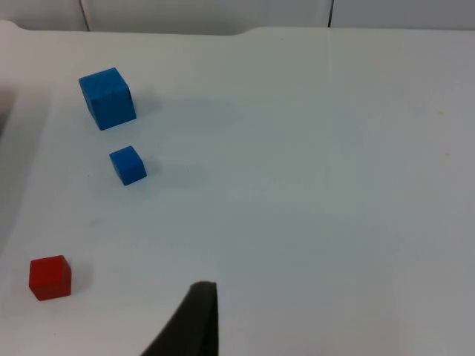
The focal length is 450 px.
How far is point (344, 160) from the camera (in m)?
0.543
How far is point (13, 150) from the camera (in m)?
0.562
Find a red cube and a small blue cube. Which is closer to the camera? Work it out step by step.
Red cube: at (50, 278), depth ≈ 41.3 cm
Small blue cube: at (127, 165), depth ≈ 50.7 cm
Comparison: 41.3 < 50.7
Closer: red cube
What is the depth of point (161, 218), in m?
0.490
